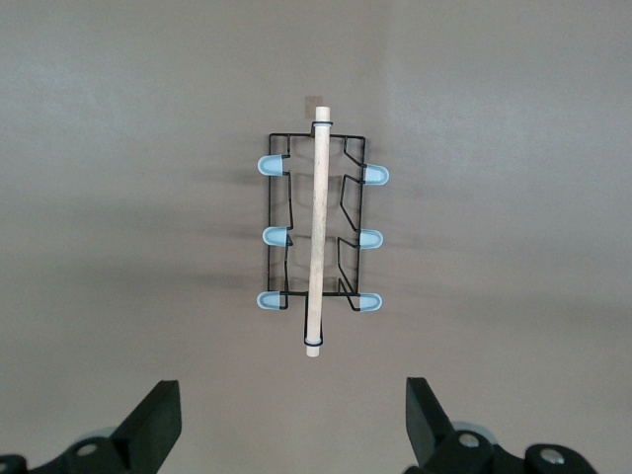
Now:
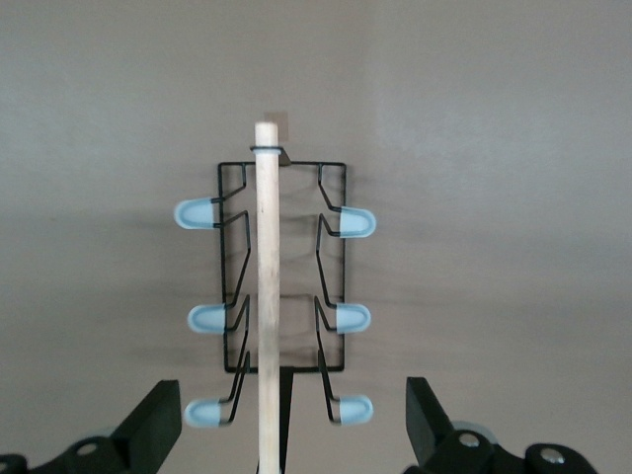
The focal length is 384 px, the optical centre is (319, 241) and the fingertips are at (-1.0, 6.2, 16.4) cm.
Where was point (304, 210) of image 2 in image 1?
[332, 172]
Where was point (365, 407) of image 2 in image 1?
[377, 300]
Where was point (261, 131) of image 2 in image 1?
[320, 111]
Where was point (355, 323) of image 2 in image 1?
[373, 243]
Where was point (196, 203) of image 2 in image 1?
[271, 158]
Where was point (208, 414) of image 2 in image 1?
[273, 301]
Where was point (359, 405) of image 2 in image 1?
[373, 299]
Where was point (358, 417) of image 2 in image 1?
[372, 306]
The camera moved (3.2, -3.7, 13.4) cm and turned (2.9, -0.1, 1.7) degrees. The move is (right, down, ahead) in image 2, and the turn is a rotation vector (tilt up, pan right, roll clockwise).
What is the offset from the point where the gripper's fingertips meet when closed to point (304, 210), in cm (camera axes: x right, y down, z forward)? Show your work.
In image 1: (332, 172)
Lens distortion: small
With the camera's turn undone = (332, 172) rotated by (-2.9, 0.1, -1.7) degrees = (331, 192)
Shift in x = 331 - 304 = 27 px
Pixels from centre = 331 - 319 = 12 px
Depth = (focal length * move right - pixels from centre * move ahead) / shift = (384 * 3.2 - 12 * 13.4) / 27 = (1228.8 - 160.8) / 27 = 1068 / 27 = 39.6 cm
Right of the camera = (x - centre x) * depth / focal length = (304 - 319) * 39.6 / 384 = -1.5 cm
Down from the camera = (y - centre y) * depth / focal length = (210 - 241) * 39.6 / 384 = -3.2 cm
From the fingertips = (right, down, depth) - fingertips = (-1.5, -3.2, 39.6) - (-1.0, 6.2, 16.4) = (-0.5, -9.4, 23.2) cm
Between the fingers? no
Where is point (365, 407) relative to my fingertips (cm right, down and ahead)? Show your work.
In image 1: (377, 300)
Lens distortion: small
With the camera's turn undone = (377, 300) rotated by (-2.9, 0.1, -1.7) degrees = (380, 318)
Shift in y = 318 - 407 = -89 px
Pixels from centre = 318 - 241 = 77 px
Depth = (focal length * move down - pixels from centre * move ahead) / shift = (384 * (-3.7) - 77 * 13.4) / (-89) = (-1420.8 - 1031.8) / (-89) = -2452.6 / (-89) = 27.6 cm
Right of the camera ≈ 3.4 cm
Down from the camera ≈ 12.0 cm
From the fingertips = (right, down, depth) - fingertips = (3.4, 12.0, 27.6) - (-1.0, 6.2, 16.4) = (4.4, 5.8, 11.2) cm
Between the fingers? no
